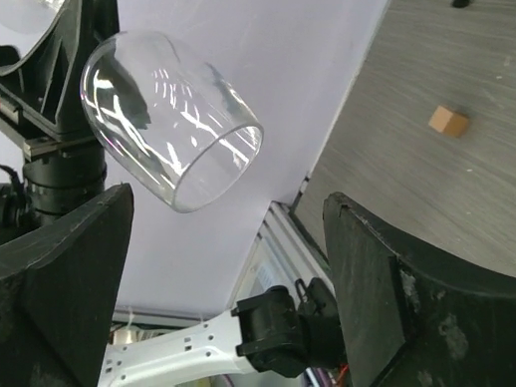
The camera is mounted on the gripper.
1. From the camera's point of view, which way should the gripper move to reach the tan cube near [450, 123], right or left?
Right.
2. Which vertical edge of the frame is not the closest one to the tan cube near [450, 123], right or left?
Left.
